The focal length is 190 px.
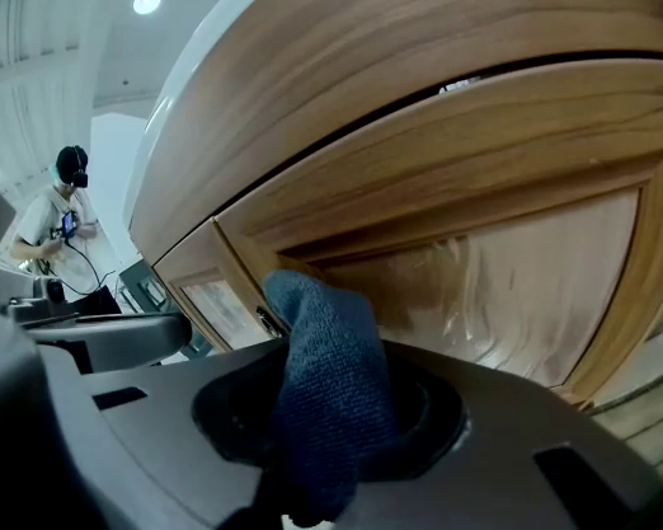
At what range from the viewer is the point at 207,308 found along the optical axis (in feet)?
0.797

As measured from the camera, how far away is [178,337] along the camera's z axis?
0.325 ft

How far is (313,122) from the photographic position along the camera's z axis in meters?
0.059

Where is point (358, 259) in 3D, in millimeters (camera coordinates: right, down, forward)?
(13, -2, 94)

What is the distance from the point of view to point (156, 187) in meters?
0.123

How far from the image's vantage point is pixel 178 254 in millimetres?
171

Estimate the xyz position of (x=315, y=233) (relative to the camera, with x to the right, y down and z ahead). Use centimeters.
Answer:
(-0.7, -1.5, 8.8)

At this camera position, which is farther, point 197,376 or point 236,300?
point 236,300

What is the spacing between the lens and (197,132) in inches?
3.09

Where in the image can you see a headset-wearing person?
(56, 225)

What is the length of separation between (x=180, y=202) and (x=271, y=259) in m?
0.090

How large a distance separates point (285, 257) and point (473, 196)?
92 millimetres

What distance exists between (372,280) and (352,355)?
0.145 feet

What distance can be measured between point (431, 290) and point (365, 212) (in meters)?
0.053

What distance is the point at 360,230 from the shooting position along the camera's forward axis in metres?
0.079

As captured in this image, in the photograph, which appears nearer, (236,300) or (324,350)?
(324,350)

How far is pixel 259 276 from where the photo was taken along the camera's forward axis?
0.126 meters
